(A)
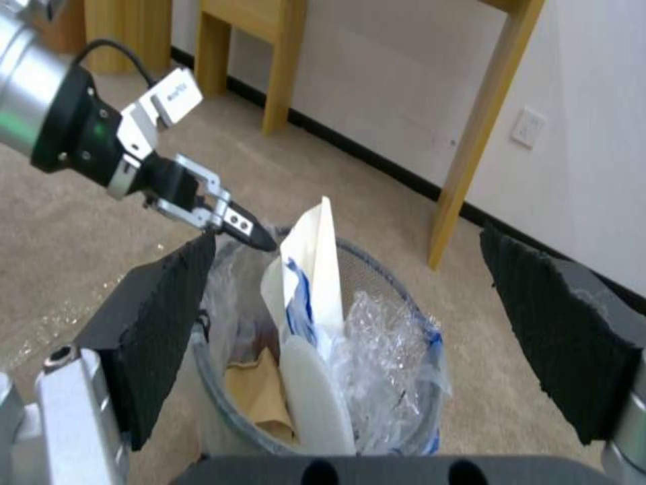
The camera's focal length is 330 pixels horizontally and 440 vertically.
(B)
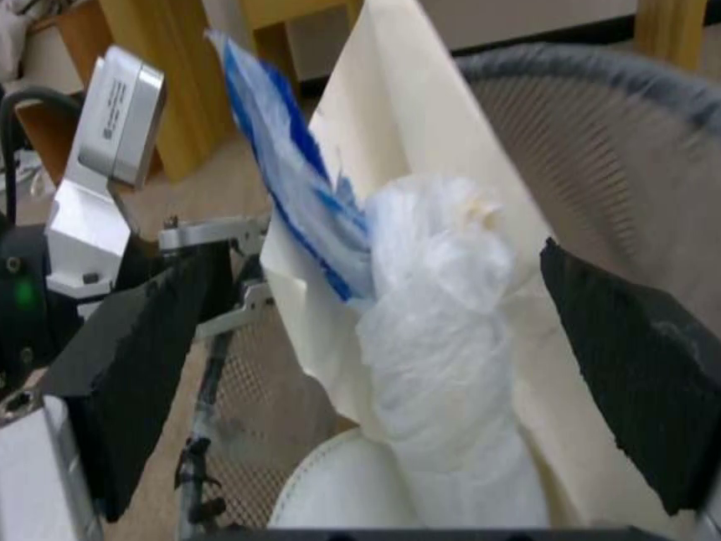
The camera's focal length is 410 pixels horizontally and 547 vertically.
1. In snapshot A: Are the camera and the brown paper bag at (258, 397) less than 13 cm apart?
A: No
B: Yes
A
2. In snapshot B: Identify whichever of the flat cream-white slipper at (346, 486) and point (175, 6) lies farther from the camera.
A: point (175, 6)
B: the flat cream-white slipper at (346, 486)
A
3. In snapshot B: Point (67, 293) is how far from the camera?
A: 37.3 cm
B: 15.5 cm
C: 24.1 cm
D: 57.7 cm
B
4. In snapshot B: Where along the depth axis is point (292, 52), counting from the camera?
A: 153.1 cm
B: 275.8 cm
A
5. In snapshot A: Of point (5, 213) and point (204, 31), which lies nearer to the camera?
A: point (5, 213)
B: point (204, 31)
A
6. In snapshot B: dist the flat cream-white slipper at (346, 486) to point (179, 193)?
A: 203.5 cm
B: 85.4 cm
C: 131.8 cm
C
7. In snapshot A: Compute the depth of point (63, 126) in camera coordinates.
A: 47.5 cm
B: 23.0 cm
B
